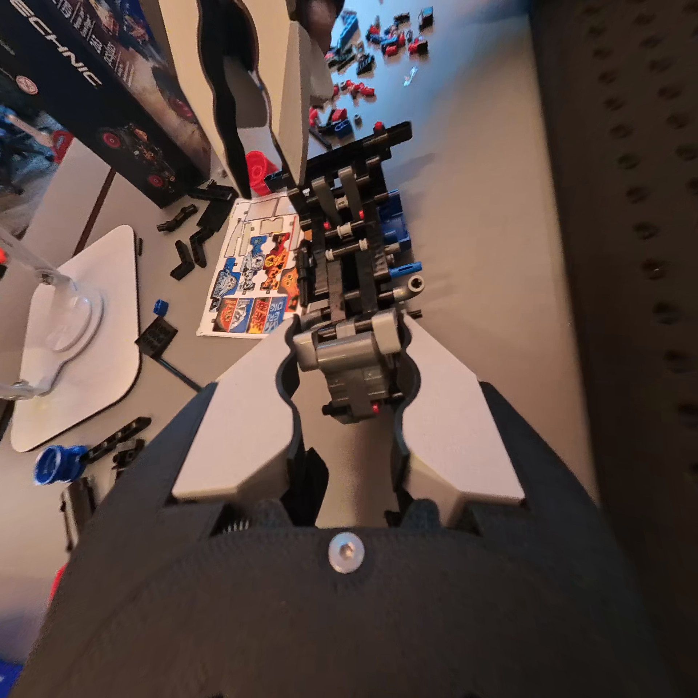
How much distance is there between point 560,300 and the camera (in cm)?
16.3

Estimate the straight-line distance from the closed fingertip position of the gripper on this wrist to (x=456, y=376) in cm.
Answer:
7.1

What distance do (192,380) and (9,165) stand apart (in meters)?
4.627

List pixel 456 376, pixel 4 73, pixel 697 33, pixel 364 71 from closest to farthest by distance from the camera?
pixel 456 376, pixel 697 33, pixel 4 73, pixel 364 71

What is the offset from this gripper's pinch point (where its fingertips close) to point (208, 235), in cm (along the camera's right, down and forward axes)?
(-13.7, -9.6, 13.5)

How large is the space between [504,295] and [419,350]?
0.331 feet

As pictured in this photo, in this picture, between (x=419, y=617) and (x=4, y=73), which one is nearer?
(x=419, y=617)

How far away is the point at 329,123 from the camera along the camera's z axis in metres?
0.271

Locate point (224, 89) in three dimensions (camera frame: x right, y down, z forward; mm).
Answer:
(-69, -143, 162)

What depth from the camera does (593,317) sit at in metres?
0.144

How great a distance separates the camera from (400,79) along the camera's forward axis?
10.52 inches

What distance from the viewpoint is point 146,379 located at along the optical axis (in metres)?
0.257

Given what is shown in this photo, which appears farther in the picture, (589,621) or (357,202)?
(357,202)

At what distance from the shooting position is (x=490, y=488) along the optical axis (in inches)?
2.47

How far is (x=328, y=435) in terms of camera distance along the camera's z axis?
184 millimetres

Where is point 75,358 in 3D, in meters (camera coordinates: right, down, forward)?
(-0.277, 0.009, 0.296)

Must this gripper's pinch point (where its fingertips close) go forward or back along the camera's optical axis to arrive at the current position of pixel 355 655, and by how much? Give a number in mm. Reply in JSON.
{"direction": "back", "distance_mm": 113}

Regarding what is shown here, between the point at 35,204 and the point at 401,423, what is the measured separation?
3686mm

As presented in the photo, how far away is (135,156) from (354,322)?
0.323 meters

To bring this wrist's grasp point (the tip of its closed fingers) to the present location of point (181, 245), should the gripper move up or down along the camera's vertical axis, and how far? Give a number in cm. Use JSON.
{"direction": "up", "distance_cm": 8.7}

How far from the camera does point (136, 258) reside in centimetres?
32.2

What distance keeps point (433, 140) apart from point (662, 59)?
0.128 meters

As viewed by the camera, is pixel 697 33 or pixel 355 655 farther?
pixel 697 33

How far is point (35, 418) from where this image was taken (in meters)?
0.286

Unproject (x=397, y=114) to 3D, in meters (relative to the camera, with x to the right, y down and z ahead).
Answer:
(0.042, -0.203, 0.254)

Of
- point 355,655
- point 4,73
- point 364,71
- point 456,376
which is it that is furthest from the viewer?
point 364,71

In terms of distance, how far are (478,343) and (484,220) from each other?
86 millimetres
